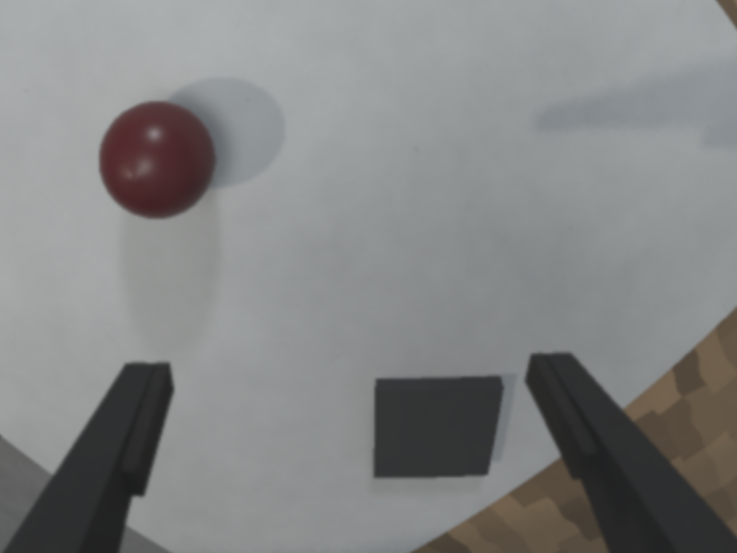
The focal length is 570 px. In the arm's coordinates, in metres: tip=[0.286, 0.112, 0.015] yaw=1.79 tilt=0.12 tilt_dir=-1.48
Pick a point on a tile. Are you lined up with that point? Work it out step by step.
Tile: at (435, 425)
Spot straight below the gripper: (365, 181)
Offset right in the picture ≈ 0.033 m
Offset up in the picture ≈ -0.097 m
Picture right, in the arm's axes = (cos(yaw), sin(yaw)) = (cos(1.79), sin(1.79)) = (-0.217, 0.976)
Picture up, in the arm's axes = (-sin(yaw), cos(yaw)) = (-0.976, -0.217)
Move = offset right · picture right + offset up · picture up = 0.033 · (-0.217, 0.976) + (-0.097) · (-0.976, -0.217) = (0.088, 0.053) m
New position = tip + move = (0.286, 0.112) + (0.088, 0.053) = (0.374, 0.165) m
Length of the move = √(0.088² + 0.053²) = 0.103 m
Lined up (within 0.02 m)? 0.103 ≥ 0.02, so no
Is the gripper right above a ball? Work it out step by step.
Ball: at (156, 160)
Spot straight below the gripper: (365, 181)
Offset right in the picture ≈ -0.058 m
Offset up in the picture ≈ 0.016 m
Picture right, in the arm's axes = (cos(yaw), sin(yaw)) = (cos(1.79), sin(1.79)) = (-0.217, 0.976)
Picture up, in the arm's axes = (-sin(yaw), cos(yaw)) = (-0.976, -0.217)
Move = offset right · picture right + offset up · picture up = -0.058 · (-0.217, 0.976) + 0.016 · (-0.976, -0.217) = (-0.003, -0.060) m
New position = tip + move = (0.286, 0.112) + (-0.003, -0.060) = (0.283, 0.052) m
Length of the move = √((-0.003)² + (-0.060)²) = 0.060 m
Lined up (within 0.02 m)? 0.060 ≥ 0.02, so no
